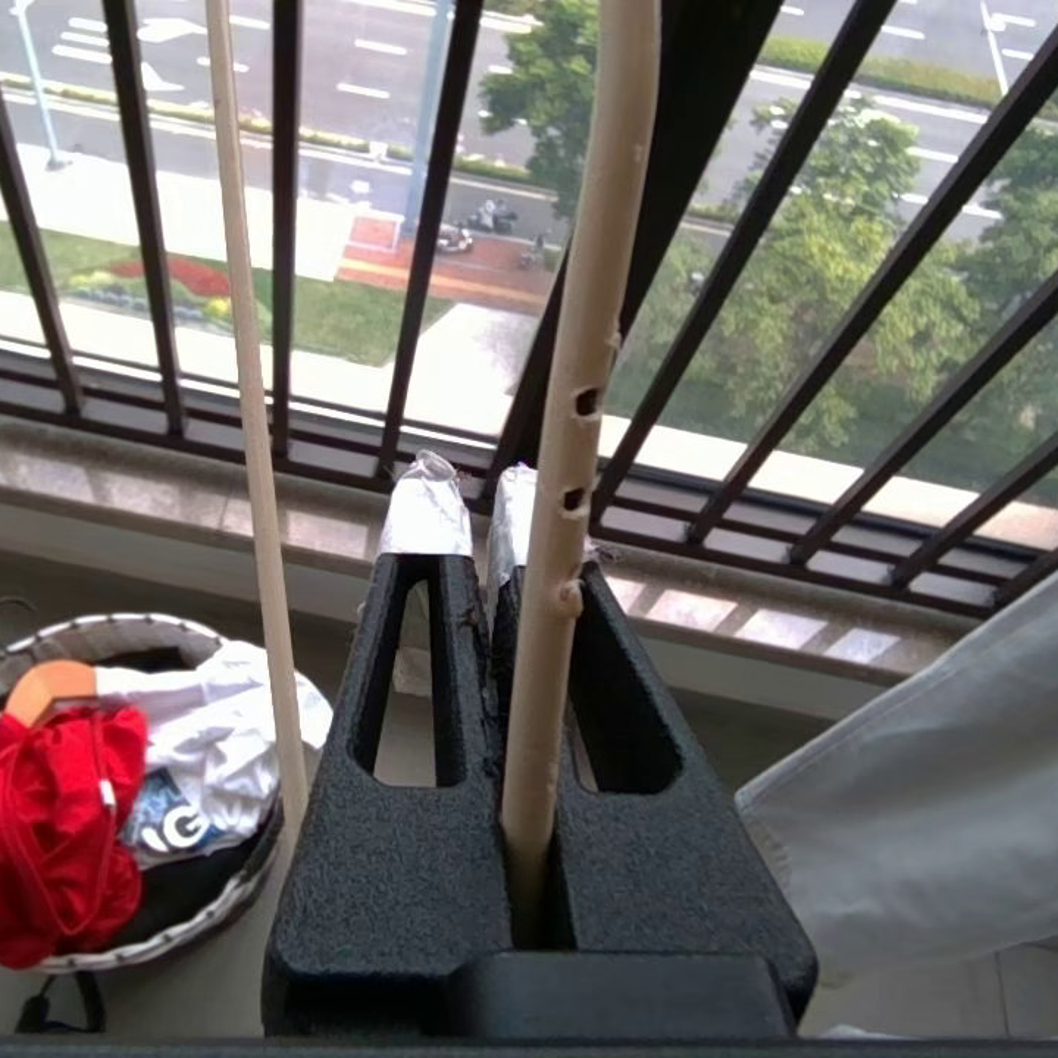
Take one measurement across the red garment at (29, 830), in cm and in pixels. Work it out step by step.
True size ≈ 20.3 cm
Opposite edges: (29, 729), (29, 966)
Size in the image = 966 - 729 = 237 px
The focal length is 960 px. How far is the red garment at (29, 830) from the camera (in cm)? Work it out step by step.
Distance = focal length · true size / size in the image = 960 · 20.3 / 237 = 82.2 cm
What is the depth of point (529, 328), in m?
0.959
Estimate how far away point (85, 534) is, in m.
1.199
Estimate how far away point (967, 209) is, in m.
0.722
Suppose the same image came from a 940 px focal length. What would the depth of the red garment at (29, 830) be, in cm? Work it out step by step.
Distance = focal length · true size / size in the image = 940 · 20.3 / 237 = 80.5 cm
